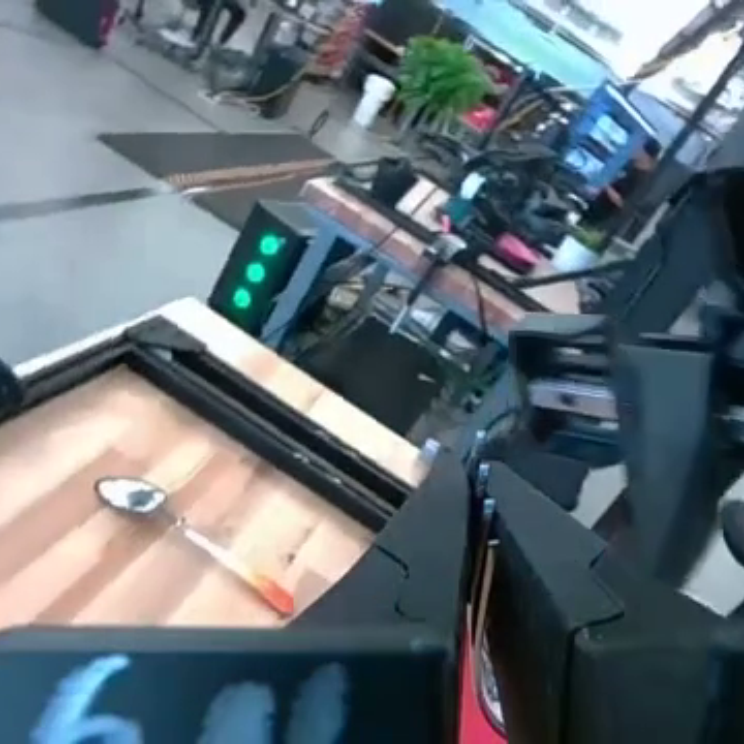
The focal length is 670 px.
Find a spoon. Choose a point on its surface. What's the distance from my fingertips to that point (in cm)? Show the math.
Where the fingertips would meet: pixel (476, 495), depth ~ 11.0 cm
Spoon: pixel (127, 494), depth ~ 49.7 cm
Ahead = object depth - fingertip depth = 49.7 - 11.0 = 38.7 cm
Right of the fingertips ~ -22.4 cm
Down from the fingertips ~ 6.8 cm
Total distance = sqrt(ahead**2 + right**2 + down**2) = sqrt(38.7**2 + (-22.4)**2 + 6.8**2) = 45.2 cm
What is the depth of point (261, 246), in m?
2.429
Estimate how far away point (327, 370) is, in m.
2.113
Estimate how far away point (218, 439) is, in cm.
61.0
